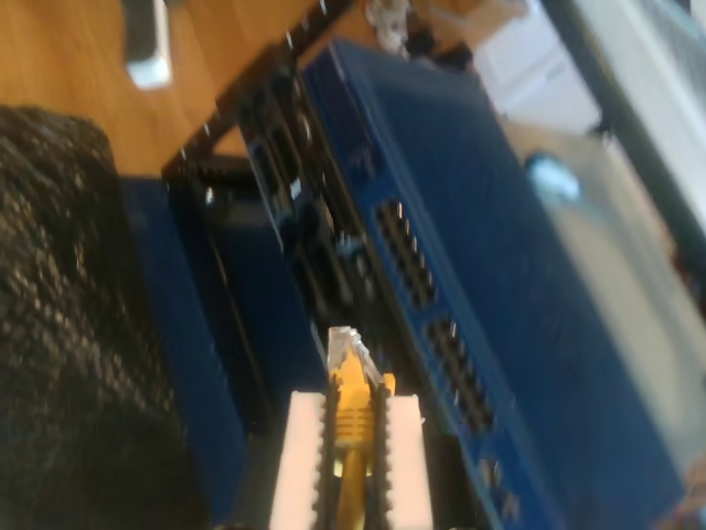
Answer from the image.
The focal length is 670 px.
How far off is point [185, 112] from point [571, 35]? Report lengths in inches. Approx. 66.8 in.
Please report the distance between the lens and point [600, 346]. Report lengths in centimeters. Approx. 59.2 cm.
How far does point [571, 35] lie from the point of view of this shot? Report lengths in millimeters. Approx. 446 mm.
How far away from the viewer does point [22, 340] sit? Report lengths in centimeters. Approx. 48.2 cm.
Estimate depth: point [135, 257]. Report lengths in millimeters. Approx. 579 mm.
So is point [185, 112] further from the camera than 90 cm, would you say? Yes.
